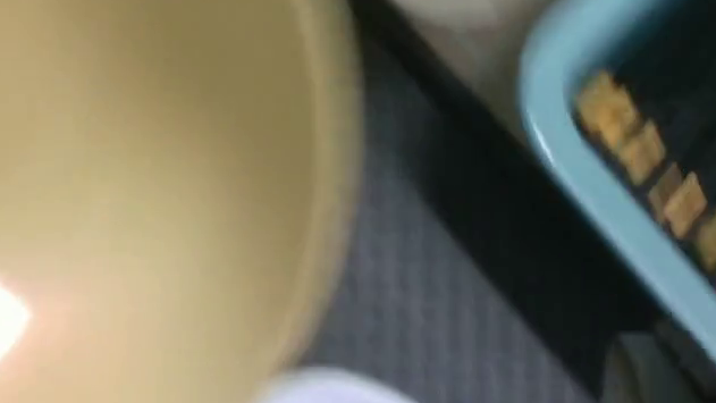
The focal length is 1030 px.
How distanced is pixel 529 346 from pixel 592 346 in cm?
2.6

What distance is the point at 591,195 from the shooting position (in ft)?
1.07

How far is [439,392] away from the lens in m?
0.40

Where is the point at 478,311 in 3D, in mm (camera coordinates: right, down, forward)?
(47, 43, 405)

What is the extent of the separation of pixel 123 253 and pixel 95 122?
39 mm

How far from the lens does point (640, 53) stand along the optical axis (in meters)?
0.41

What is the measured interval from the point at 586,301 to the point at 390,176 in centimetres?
9.3

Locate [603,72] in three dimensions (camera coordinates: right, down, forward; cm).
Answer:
(9.6, -5.0, 39.8)

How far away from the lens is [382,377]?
15.59 inches

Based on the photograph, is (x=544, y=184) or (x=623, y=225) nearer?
(x=623, y=225)

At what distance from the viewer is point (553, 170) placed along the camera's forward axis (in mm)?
328

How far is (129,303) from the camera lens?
296mm

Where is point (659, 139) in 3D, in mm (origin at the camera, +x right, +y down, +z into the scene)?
(120, -25, 409)

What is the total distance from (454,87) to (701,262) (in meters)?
0.12

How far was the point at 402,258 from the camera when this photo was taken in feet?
1.32

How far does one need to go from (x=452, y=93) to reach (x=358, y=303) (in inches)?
3.54

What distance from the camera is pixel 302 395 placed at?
1.219ft

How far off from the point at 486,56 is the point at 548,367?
4.91 inches

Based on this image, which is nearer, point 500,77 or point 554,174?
point 554,174

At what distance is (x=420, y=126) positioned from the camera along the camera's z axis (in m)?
0.40

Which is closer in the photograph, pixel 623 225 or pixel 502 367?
pixel 623 225
